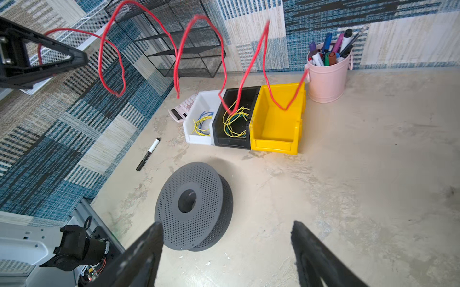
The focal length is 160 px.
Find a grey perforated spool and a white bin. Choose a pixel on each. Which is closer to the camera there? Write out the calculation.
Grey perforated spool: pixel (194, 209), depth ≈ 38.5 cm
White bin: pixel (206, 103), depth ≈ 62.3 cm
Comparison: 38.5 < 62.3
Closer: grey perforated spool
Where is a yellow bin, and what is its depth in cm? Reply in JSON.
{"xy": [275, 124], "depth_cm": 48.8}
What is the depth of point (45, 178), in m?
0.607
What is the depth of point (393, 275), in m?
0.260
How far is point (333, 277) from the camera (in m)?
0.060
